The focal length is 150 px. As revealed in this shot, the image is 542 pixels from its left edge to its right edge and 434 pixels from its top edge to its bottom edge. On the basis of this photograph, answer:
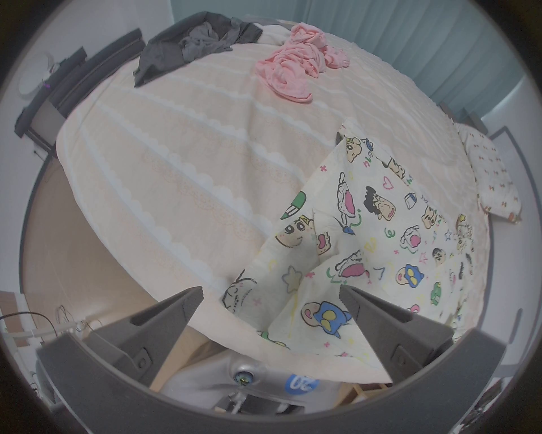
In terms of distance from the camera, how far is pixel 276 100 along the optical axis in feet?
0.687

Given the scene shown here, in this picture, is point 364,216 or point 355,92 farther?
point 355,92

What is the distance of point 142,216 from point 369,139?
335mm

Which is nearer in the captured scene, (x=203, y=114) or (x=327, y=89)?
(x=203, y=114)

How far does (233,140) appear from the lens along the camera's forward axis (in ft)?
0.571

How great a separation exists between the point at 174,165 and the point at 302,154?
16.5cm

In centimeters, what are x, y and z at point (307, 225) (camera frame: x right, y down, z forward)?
(4.0, 1.0, 15.6)

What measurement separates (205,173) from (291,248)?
12.9cm

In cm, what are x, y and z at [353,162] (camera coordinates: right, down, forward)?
(11.6, -7.6, 18.1)

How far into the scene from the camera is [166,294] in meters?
0.132

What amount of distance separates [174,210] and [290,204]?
13.1 centimetres

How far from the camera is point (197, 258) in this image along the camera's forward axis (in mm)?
138

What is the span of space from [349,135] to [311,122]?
0.061 m

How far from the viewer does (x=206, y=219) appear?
14.7 cm

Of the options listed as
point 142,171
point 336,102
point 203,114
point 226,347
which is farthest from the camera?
point 336,102

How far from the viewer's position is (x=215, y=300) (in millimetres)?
132

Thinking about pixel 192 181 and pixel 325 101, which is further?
pixel 325 101

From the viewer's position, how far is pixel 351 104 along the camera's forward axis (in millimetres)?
214

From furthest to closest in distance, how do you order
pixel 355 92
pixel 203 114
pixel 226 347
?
pixel 355 92
pixel 203 114
pixel 226 347

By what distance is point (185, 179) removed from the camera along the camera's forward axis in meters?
0.156

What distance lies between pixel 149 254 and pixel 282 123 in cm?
24.5

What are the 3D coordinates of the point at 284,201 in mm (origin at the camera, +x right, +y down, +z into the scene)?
(16, -17, 162)

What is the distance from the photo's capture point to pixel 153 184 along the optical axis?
0.151 metres
